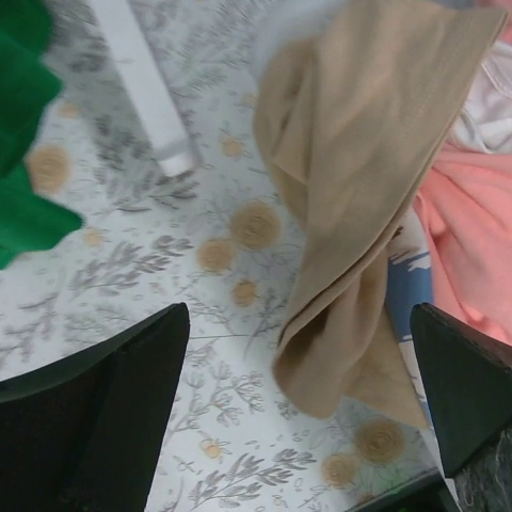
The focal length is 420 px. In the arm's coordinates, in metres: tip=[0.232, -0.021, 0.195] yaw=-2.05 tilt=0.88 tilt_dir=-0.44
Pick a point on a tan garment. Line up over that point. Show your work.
Tan garment: at (361, 100)
Spot straight below the gripper: (307, 300)
Error right in the image: about 0.027 m
Error up in the image: about 0.094 m
Image right, in the arm's axes = (cos(yaw), sin(yaw)) = (cos(-2.05), sin(-2.05)) = (-0.461, -0.887)
Image up, in the arm's axes = (-sin(yaw), cos(yaw)) = (0.887, -0.461)
Move = error right * image right + error up * image up = 0.027 * (-0.461, -0.887) + 0.094 * (0.887, -0.461) = (0.071, -0.067) m
Target = tip + move = (0.232, -0.021) + (0.071, -0.067) = (0.303, -0.088) m
Length of the move = sqrt(0.071^2 + (-0.067)^2) = 0.098 m
Lined up before moving (within 0.02 m)? 0.098 >= 0.02, so no
